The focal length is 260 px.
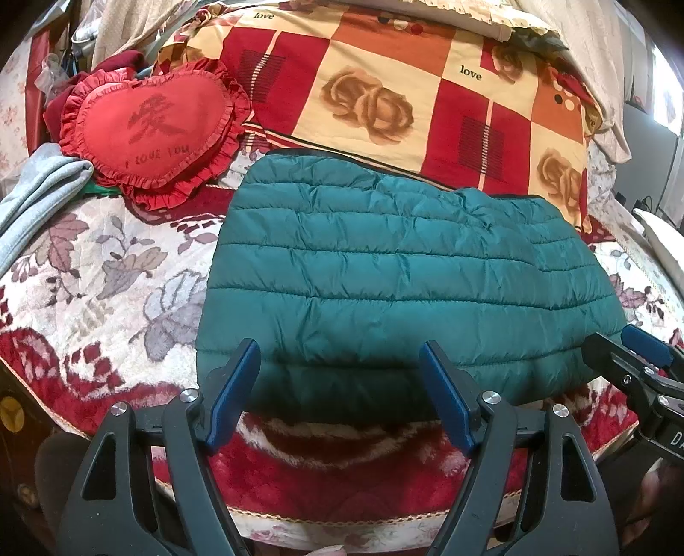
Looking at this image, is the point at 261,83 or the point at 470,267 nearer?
the point at 470,267

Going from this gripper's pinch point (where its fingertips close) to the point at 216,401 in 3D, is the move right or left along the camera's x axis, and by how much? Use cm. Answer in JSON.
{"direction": "left", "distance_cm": 3.9}

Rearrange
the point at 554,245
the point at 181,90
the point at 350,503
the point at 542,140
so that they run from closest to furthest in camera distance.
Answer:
the point at 350,503, the point at 554,245, the point at 181,90, the point at 542,140

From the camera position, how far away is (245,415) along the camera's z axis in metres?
0.18

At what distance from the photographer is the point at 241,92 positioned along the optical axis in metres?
0.47

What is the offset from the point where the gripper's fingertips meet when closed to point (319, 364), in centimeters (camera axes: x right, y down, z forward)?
(-1.1, 1.5, 2.3)

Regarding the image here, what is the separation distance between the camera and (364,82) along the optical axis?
44.9 cm

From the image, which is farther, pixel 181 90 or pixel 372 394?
pixel 181 90

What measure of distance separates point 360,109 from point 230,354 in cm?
52.4

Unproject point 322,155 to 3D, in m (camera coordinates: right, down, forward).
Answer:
(-0.018, -0.132, 0.258)

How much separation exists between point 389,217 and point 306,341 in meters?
0.12

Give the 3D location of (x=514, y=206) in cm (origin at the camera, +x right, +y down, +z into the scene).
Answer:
(23.2, -9.7, 28.3)

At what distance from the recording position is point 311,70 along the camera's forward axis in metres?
0.44

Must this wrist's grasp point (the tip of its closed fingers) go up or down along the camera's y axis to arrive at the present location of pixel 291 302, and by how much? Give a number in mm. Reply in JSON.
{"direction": "up", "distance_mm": 21}

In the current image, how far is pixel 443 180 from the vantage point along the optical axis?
48.1 cm

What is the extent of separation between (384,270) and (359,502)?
17.3 cm

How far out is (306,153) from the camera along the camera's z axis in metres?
0.26

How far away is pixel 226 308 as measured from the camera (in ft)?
0.54

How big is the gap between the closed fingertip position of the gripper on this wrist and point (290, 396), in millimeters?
51

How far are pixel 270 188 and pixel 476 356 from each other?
0.722ft

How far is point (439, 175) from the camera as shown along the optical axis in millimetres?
479

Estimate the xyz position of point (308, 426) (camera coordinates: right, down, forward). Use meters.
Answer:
(-0.023, 0.111, 0.179)

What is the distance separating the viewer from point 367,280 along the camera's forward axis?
0.18m

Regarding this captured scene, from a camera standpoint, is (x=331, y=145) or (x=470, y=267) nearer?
(x=470, y=267)

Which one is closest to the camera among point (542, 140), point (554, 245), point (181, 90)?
point (554, 245)

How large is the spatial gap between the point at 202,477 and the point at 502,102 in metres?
0.75

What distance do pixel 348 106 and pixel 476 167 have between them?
30.3 cm
